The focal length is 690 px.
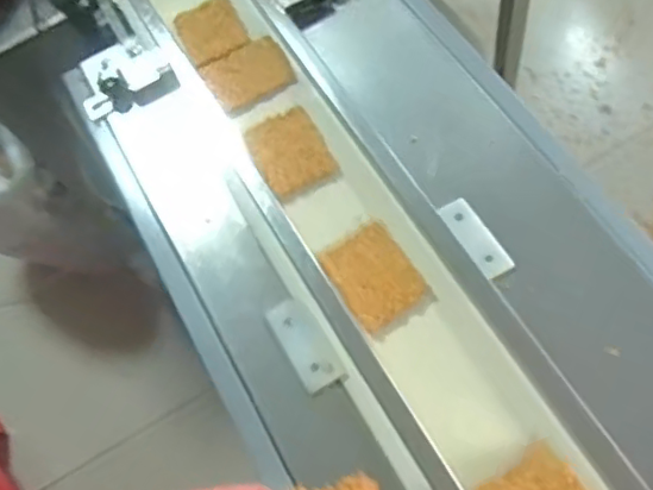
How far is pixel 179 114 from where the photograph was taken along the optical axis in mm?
744

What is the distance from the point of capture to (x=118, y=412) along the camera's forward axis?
53.66 inches

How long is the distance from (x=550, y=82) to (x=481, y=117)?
967 millimetres

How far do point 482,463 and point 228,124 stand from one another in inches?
16.13

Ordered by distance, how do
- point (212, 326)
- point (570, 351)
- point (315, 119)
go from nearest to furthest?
point (570, 351) < point (212, 326) < point (315, 119)

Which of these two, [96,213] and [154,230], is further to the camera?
[96,213]

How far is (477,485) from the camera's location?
1.735 feet

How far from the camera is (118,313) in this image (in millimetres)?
1417

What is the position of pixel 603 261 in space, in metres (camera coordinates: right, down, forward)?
(0.237, 0.014, 0.581)

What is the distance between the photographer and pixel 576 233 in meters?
0.603

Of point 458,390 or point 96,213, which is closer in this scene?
point 458,390

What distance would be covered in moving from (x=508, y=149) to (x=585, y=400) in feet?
0.825

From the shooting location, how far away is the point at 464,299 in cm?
60.0

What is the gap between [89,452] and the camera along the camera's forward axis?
1.341 meters

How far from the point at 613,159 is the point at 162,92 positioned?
1.033 m

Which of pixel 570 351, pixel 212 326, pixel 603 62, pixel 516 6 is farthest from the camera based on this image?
pixel 603 62

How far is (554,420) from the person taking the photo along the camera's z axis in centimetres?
53.7

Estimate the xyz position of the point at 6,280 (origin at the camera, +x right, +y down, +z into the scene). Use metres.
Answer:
(-0.753, 0.083, 1.670)

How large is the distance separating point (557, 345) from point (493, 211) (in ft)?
0.455

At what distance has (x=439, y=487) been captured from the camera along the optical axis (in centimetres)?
52.8

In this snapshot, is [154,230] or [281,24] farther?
[281,24]

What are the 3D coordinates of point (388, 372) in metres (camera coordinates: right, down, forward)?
(0.052, 0.108, 0.582)

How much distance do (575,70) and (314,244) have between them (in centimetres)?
116.5
